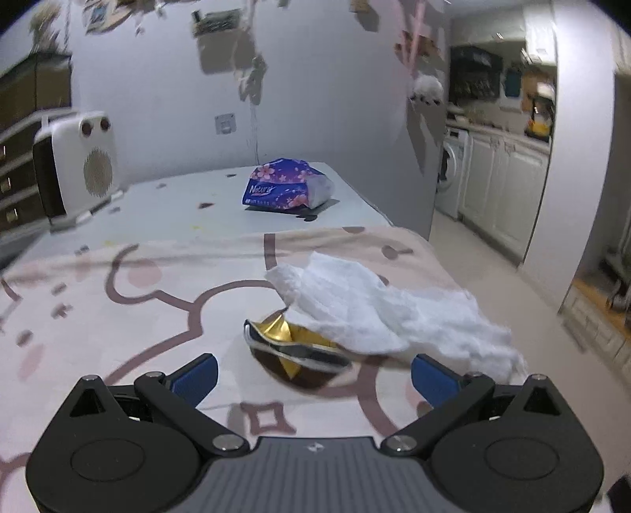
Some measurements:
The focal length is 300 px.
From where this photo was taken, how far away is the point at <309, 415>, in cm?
16.3 centimeters.
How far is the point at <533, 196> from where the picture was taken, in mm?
1469 millimeters.
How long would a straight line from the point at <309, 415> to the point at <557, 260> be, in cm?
190.0 centimeters.
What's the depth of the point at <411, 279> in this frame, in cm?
27.7 centimeters.
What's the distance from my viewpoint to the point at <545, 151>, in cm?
126.0 centimeters.
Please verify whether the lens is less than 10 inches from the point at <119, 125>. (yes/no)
No.
